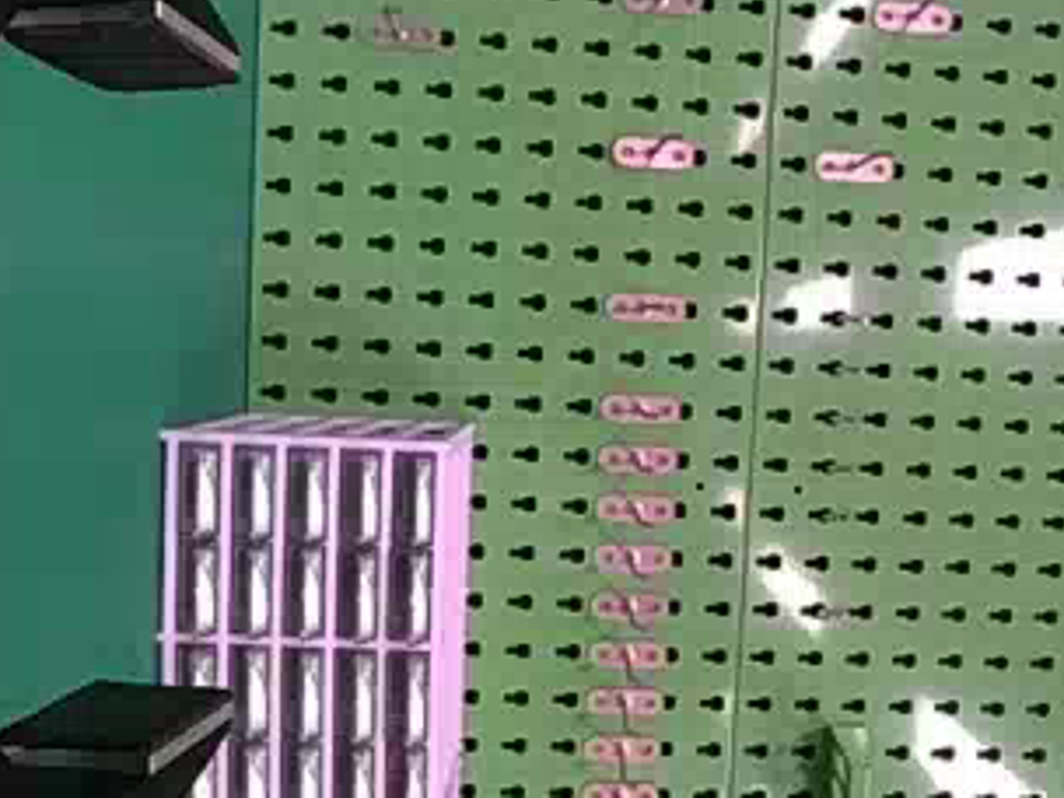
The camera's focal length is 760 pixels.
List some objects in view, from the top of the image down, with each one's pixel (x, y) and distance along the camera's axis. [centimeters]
- pink pegboard hook: [677, 152], 73.3 cm
- pink pegboard hook: [834, 166], 74.2 cm
- pink pegboard hook: [614, 407], 74.7 cm
- pink pegboard hook: [645, 460], 75.1 cm
- pink pegboard hook: [624, 509], 75.4 cm
- pink pegboard hook: [617, 558], 75.7 cm
- purple drawer organizer: [316, 572], 59.1 cm
- pink pegboard hook: [614, 603], 75.9 cm
- pink pegboard hook: [624, 656], 76.3 cm
- pink pegboard hook: [642, 701], 76.6 cm
- pink pegboard hook: [624, 750], 76.8 cm

